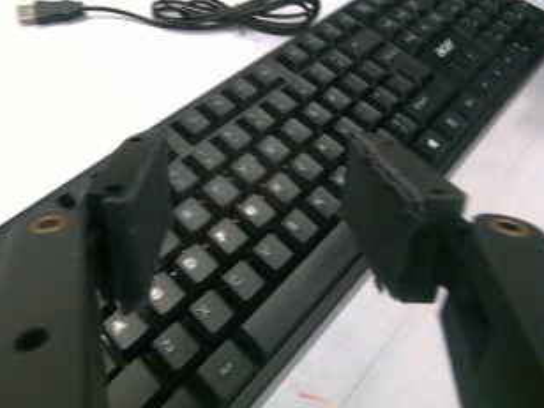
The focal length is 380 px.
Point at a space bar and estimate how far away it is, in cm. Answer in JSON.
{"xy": [281, 313], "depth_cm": 15.8}
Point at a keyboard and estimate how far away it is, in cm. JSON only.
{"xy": [407, 68], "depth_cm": 24.2}
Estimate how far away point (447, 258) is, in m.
0.08
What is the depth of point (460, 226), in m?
0.08
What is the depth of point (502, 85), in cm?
24.7
